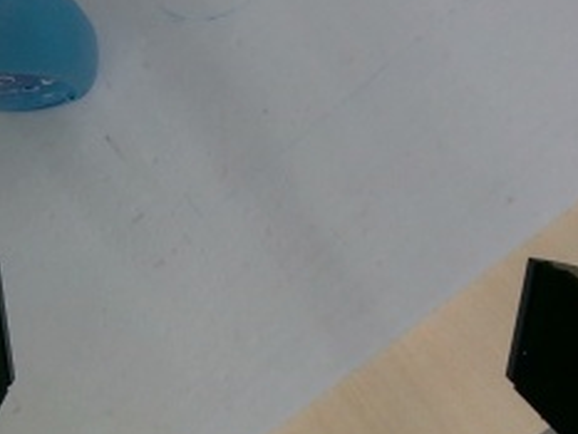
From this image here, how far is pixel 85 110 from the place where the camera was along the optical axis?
273 millimetres

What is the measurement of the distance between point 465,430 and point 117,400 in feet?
0.708

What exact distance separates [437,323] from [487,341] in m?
0.034

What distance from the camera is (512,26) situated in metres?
0.311

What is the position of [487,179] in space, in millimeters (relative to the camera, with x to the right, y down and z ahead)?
(106, -20, 317)

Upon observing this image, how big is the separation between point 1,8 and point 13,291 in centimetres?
17.9

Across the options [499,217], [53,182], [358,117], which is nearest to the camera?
[53,182]

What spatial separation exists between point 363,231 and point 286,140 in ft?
0.216

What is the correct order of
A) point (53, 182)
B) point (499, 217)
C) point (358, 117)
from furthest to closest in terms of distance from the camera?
point (499, 217), point (358, 117), point (53, 182)

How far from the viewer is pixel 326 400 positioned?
1.088 feet

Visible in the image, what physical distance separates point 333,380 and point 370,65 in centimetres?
17.5

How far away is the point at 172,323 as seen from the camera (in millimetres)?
292

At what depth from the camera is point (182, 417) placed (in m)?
0.298

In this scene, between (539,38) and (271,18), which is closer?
(271,18)

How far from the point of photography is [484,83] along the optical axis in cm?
31.1

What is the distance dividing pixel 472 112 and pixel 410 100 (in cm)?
3.5

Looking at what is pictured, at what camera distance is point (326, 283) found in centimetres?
30.6

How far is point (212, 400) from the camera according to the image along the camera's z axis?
0.985 ft

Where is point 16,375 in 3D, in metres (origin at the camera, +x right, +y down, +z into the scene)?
(-0.153, 0.089, 0.279)

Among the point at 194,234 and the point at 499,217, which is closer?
the point at 194,234

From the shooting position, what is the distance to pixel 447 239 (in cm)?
31.7

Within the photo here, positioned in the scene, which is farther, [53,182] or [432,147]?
[432,147]

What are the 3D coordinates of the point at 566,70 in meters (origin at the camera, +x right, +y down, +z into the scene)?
(0.145, -0.077, 0.319)
